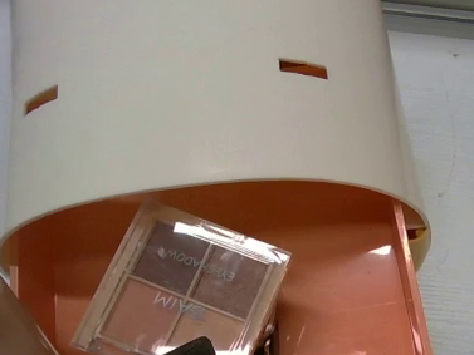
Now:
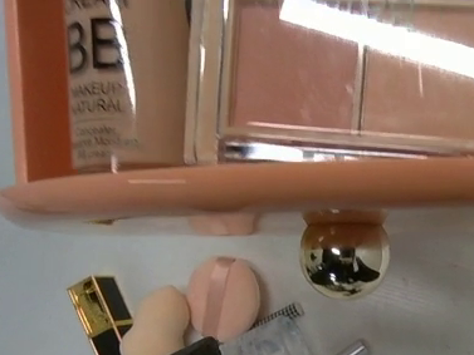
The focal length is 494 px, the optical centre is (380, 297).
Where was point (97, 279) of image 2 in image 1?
out of view
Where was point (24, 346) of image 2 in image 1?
out of view
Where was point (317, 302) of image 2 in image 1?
out of view
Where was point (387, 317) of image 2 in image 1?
out of view
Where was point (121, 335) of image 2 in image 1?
out of view
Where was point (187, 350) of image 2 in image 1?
on the gripper
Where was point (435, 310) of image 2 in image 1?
out of view
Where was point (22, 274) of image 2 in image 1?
out of view
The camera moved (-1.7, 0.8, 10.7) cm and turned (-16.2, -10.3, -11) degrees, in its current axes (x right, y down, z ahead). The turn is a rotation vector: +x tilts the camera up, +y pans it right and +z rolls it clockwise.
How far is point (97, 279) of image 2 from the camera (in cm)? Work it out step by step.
Match in image 1: out of view, so can't triangulate
Depth by eye: about 34.0 cm
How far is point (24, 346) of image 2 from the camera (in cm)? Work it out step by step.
Match in image 1: out of view, so can't triangulate
Depth by eye: about 36.9 cm
